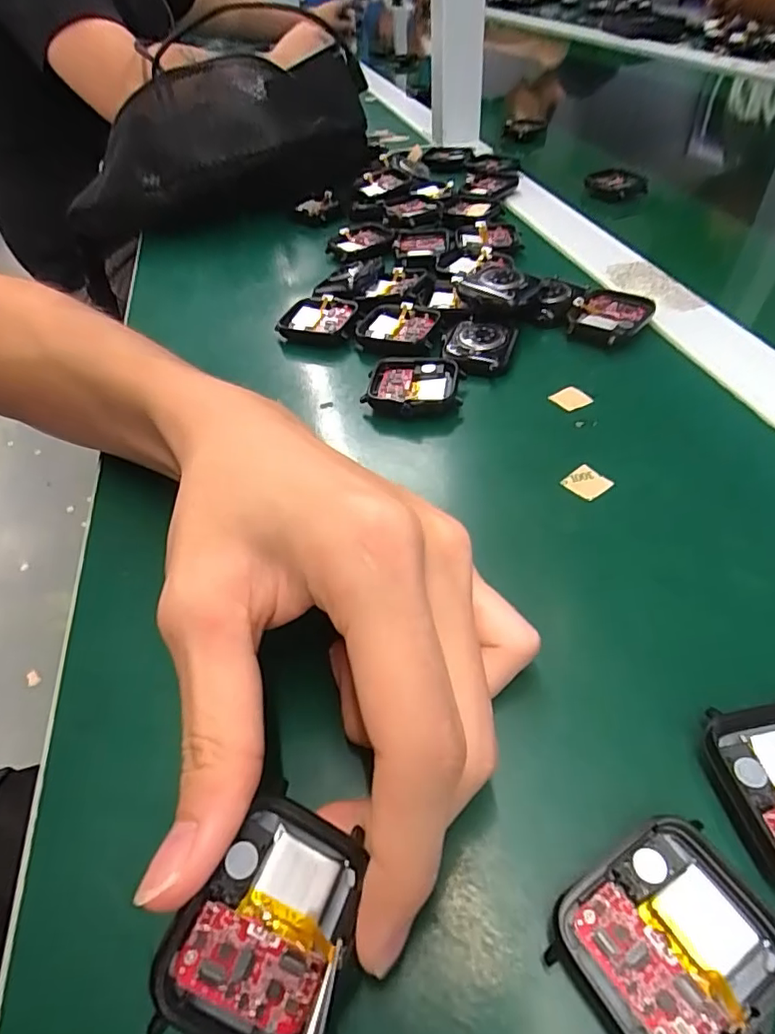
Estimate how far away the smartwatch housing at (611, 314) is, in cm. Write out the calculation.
Edges: (568, 315), (653, 315)
Real size ≈ 4.6 cm
Size in pixels = 653 − 568 = 85 px
Focal length ≈ 560 px
Depth = focal length × real size ÷ size in pixels = 560 × 4.6 ÷ 85 = 30.3 cm
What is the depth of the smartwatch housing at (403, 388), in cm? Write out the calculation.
Edges: (360, 397), (458, 396)
Real size ≈ 4.9 cm
Size in pixels = √((458 − 360)² + (397 − 396)²) = 98 px
Depth = focal length × real size ÷ size in pixels = 560 × 4.9 ÷ 98 = 28.0 cm
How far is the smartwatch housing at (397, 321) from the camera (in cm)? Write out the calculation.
Edges: (361, 321), (434, 327)
Real size ≈ 4.1 cm
Size in pixels = √((434 − 361)² + (327 − 321)²) = 73 px
Depth = focal length × real size ÷ size in pixels = 560 × 4.1 ÷ 73 = 31.5 cm
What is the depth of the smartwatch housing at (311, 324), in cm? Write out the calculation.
Edges: (281, 316), (354, 326)
Real size ≈ 4.4 cm
Size in pixels = √((354 − 281)² + (326 − 316)²) = 74 px
Depth = focal length × real size ÷ size in pixels = 560 × 4.4 ÷ 74 = 33.3 cm
